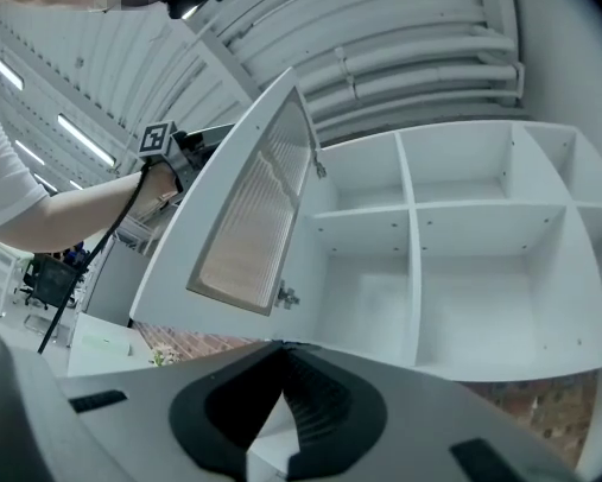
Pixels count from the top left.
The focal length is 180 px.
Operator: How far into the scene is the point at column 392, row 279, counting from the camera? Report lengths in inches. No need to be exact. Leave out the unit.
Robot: 21
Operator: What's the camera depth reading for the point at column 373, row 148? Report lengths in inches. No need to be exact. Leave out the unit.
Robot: 23
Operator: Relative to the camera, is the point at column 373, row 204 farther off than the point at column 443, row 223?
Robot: Yep.
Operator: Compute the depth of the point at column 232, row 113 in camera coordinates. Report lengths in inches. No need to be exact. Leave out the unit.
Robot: 58
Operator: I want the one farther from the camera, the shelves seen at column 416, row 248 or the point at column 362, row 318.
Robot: point at column 362, row 318
